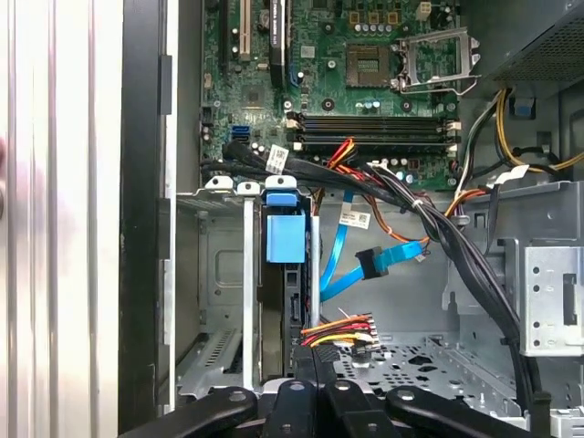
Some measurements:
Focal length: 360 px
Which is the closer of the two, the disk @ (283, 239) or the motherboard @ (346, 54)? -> The disk, it seems.
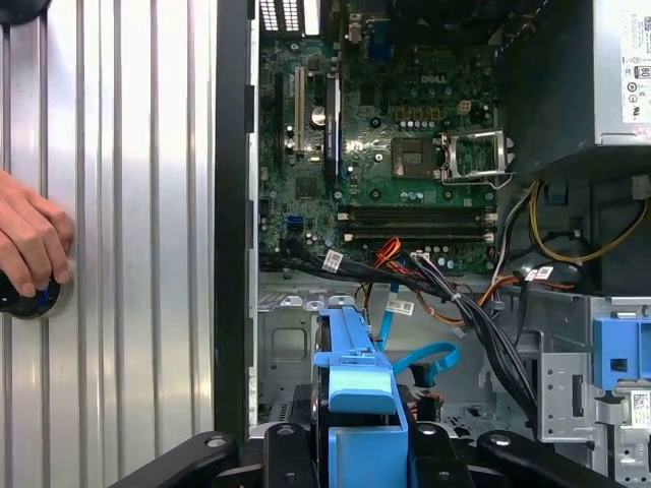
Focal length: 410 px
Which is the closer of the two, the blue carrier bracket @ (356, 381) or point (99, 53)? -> The blue carrier bracket @ (356, 381), it seems.
